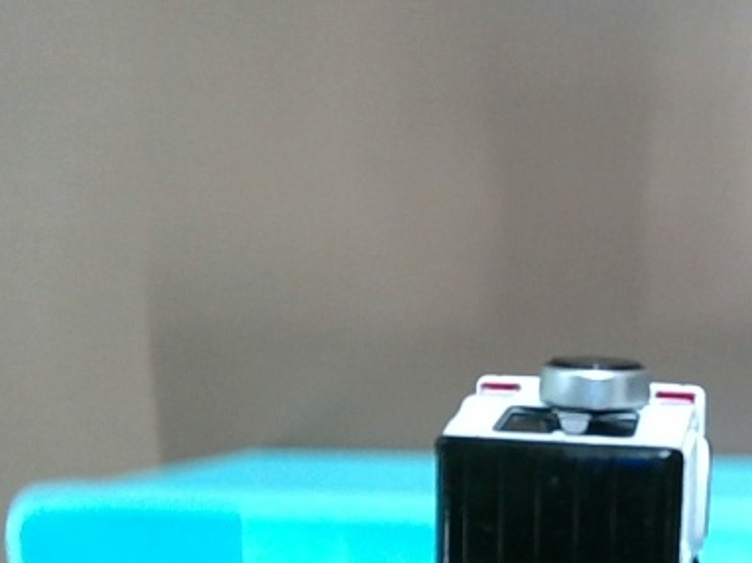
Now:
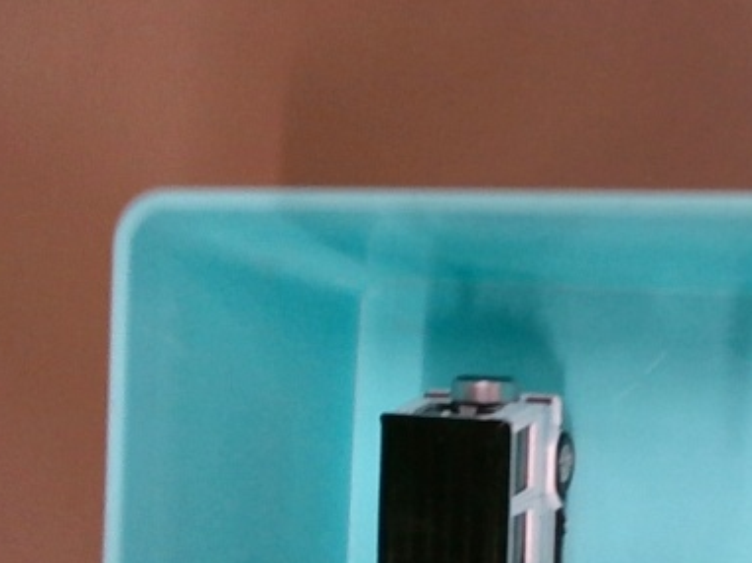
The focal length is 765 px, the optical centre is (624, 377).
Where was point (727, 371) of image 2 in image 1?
hidden
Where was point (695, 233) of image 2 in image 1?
hidden
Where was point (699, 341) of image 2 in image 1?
hidden
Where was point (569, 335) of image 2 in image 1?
hidden
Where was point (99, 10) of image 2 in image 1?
out of view
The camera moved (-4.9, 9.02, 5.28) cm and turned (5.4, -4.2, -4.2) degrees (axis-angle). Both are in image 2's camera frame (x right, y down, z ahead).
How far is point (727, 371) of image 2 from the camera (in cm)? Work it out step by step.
In image 1: hidden, so can't triangulate
Depth by eye ≈ 25.9 cm
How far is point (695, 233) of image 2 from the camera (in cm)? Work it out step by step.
In image 1: hidden, so can't triangulate
Depth by eye ≈ 19.8 cm
